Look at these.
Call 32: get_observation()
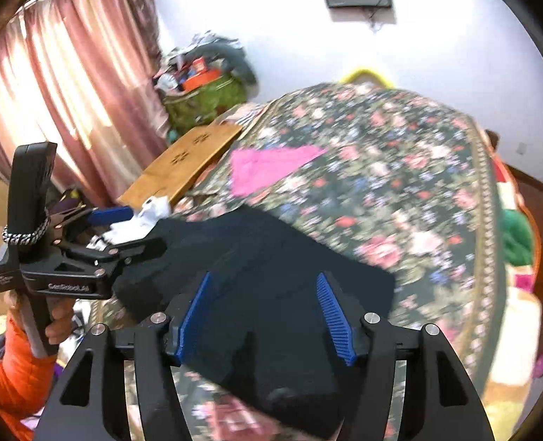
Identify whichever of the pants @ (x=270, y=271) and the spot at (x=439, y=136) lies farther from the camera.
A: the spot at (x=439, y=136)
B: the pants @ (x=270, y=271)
A
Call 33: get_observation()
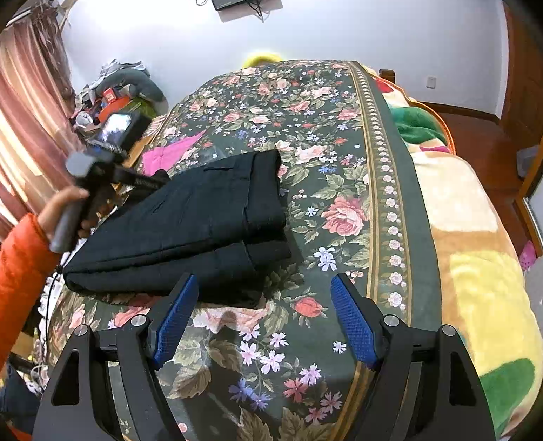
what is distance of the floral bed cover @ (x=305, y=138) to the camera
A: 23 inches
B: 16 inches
B
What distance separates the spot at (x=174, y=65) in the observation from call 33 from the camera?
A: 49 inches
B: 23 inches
A
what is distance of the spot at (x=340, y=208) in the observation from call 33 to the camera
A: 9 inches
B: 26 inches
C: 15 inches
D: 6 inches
A
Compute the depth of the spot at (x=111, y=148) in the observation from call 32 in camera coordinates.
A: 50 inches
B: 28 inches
A
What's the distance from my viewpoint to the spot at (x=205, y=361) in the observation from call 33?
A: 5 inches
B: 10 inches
A
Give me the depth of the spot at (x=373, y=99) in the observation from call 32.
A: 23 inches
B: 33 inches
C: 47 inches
A
